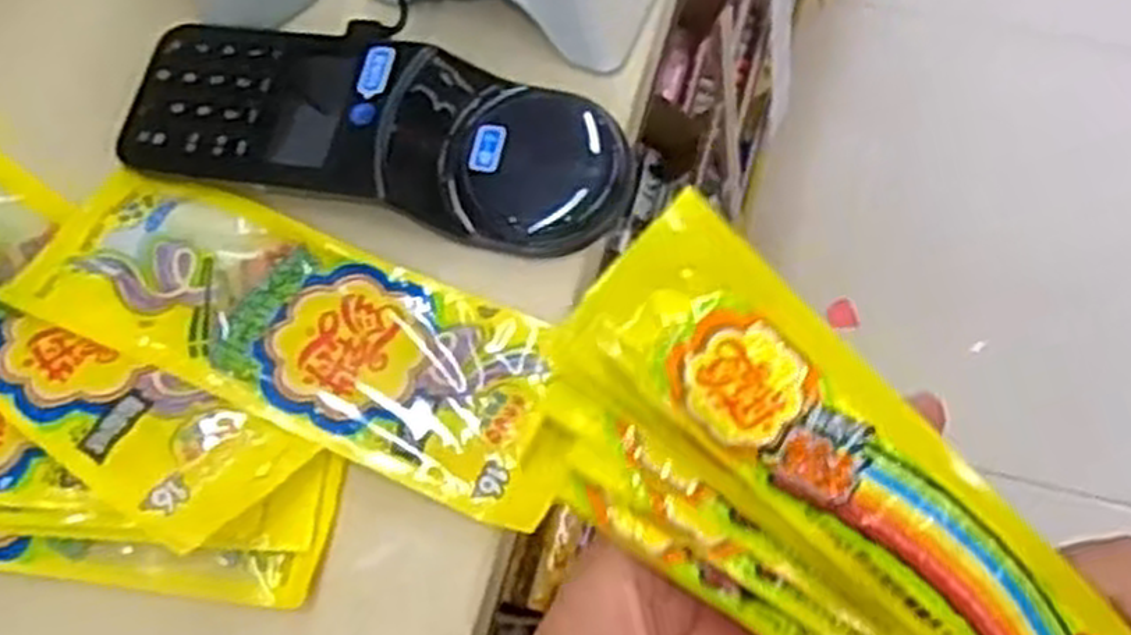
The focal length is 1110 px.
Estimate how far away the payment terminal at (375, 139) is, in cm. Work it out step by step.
Edge pixels: (144, 74), (635, 182)
Real span ≈ 22.1 cm
Apparent span = sqrt((635 - 144)^2 + (182 - 74)^2) = 503 px
Distance = focal length * real span / apparent span = 1110 * 22.1 / 503 = 48.8 cm
